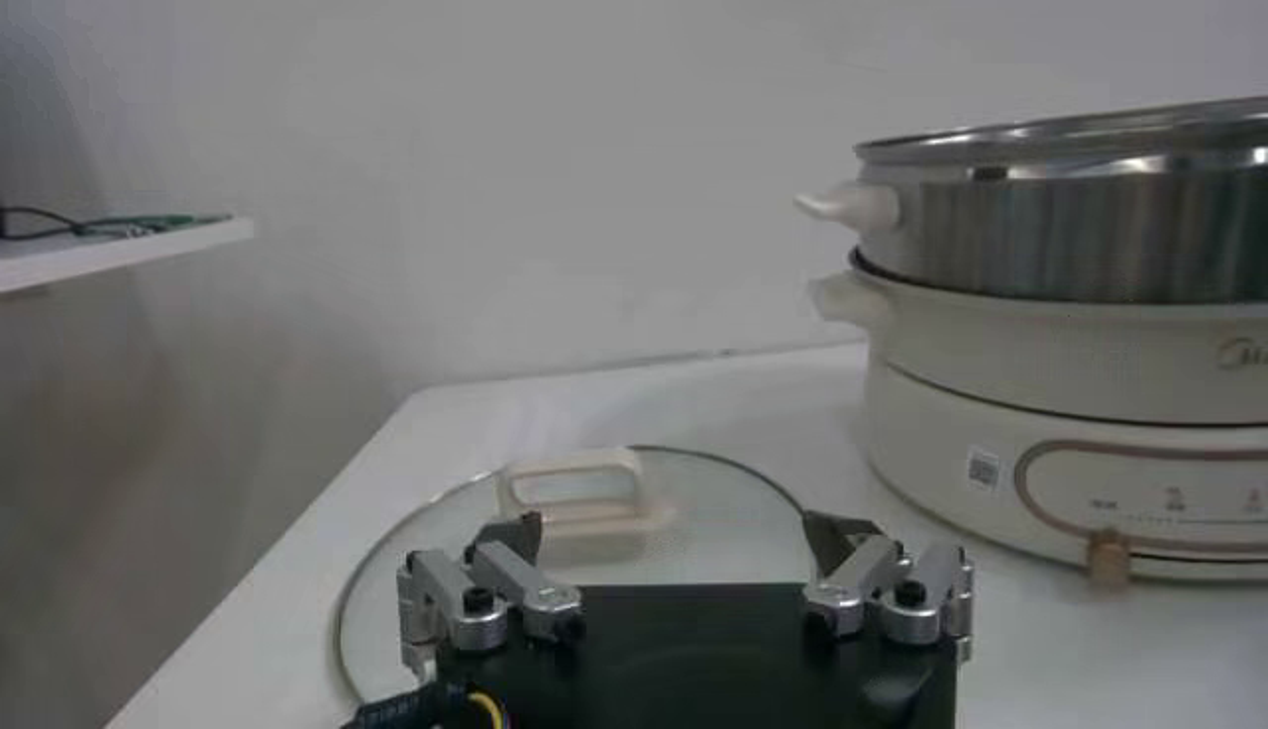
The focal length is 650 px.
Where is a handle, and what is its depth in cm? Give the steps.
Pixel: (636, 512)
Edge pixels: (498, 496), (646, 489)
Span in pixels = √((646 − 498)² + (496 − 489)²) = 148 px
True span ≈ 8.7 cm
Distance from the camera = focal length × true span ÷ span in pixels = 650 × 8.7 ÷ 148 = 38.2 cm
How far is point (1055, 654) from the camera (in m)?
0.292
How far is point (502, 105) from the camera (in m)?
0.653
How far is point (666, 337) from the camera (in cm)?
73.1
